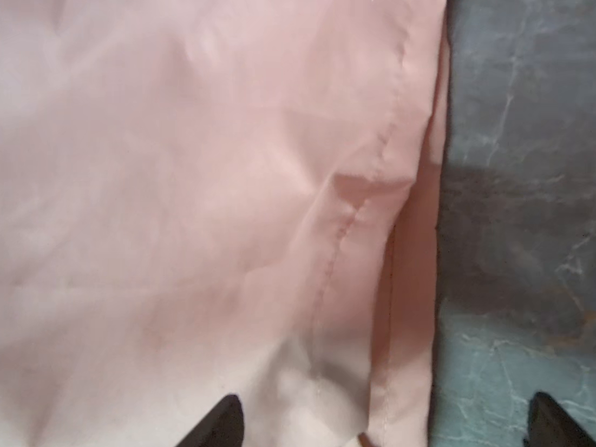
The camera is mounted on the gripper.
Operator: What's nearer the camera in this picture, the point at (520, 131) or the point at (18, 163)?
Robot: The point at (520, 131).
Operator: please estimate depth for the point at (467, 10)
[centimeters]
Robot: Around 16.0 centimeters.
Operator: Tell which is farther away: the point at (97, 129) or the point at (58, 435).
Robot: The point at (97, 129).
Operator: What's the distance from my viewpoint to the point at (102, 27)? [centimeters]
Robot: Around 20.3 centimeters.
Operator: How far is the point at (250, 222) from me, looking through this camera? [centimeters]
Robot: Around 16.5 centimeters.
